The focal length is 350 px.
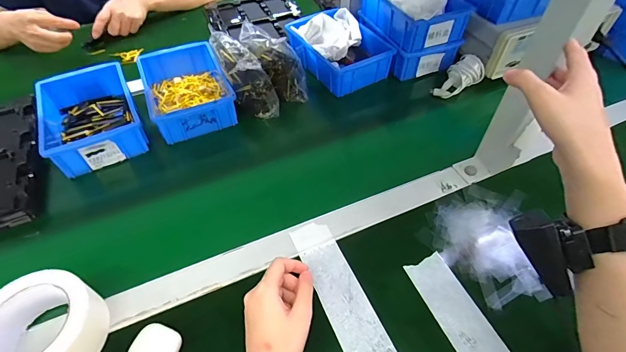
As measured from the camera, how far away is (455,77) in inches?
27.07

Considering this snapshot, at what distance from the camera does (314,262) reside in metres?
0.45

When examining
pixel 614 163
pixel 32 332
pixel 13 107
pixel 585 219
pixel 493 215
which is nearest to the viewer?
pixel 614 163

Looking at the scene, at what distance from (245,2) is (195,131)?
20.26 inches

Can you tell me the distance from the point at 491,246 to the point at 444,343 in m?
0.15

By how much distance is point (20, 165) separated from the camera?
0.52 m

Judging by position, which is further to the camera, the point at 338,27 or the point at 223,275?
the point at 338,27

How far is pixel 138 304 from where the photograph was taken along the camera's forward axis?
0.41m

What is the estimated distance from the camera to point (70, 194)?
0.56 metres

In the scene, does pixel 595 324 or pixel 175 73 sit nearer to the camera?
pixel 595 324

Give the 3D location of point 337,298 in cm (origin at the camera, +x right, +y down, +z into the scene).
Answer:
(2.8, 14.5, 41.4)

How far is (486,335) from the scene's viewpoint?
38.7cm

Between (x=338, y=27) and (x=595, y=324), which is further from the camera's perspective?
(x=338, y=27)

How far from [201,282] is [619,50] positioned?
109.9 centimetres

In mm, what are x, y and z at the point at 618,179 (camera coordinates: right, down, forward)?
(245, 3, 281)

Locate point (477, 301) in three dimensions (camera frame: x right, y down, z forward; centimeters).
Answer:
(19.5, 14.9, 41.5)

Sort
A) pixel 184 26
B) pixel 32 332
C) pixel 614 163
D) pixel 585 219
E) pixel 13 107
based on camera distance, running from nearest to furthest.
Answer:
pixel 614 163
pixel 585 219
pixel 32 332
pixel 13 107
pixel 184 26

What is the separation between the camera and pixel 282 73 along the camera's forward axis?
625 millimetres

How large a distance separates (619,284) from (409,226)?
0.734ft

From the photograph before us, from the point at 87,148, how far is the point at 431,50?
0.62m

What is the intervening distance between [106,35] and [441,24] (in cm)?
73.7

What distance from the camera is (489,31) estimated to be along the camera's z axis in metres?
0.66

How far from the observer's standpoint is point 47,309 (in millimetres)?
408
